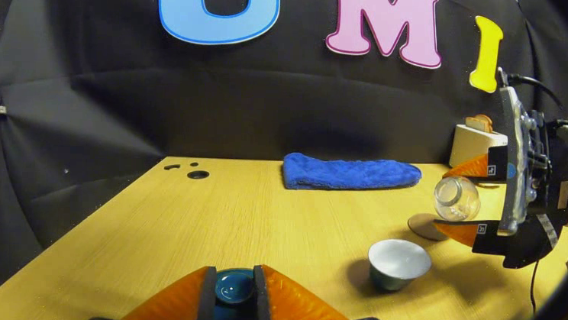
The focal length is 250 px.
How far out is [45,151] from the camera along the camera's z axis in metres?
0.440

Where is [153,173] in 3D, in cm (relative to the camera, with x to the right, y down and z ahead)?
(-34.3, 4.2, 57.7)

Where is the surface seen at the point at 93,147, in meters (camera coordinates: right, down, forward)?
(-0.552, -0.045, 0.556)

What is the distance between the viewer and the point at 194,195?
47.4 centimetres

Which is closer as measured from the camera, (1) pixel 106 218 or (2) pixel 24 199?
(1) pixel 106 218

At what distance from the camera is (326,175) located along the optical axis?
57.6 cm

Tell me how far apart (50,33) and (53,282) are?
0.727m

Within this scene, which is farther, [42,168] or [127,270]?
[42,168]

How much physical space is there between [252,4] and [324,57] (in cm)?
22.2

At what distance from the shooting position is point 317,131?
0.646 metres

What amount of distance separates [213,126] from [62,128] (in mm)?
453

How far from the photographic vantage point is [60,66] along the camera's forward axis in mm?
424

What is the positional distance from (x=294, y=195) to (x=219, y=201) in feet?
0.515

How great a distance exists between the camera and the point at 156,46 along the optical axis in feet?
1.579

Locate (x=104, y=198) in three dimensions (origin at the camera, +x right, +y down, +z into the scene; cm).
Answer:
(-56.9, 14.8, 62.4)

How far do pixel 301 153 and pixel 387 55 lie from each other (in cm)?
38.9

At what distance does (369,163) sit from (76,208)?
0.891 meters

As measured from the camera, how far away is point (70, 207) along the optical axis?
521 mm

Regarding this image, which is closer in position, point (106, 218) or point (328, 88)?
point (106, 218)

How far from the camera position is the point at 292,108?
0.609m

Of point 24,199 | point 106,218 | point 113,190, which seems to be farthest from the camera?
point 113,190

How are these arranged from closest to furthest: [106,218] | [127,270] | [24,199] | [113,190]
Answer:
1. [127,270]
2. [106,218]
3. [24,199]
4. [113,190]

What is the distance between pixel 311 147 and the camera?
2.206 feet
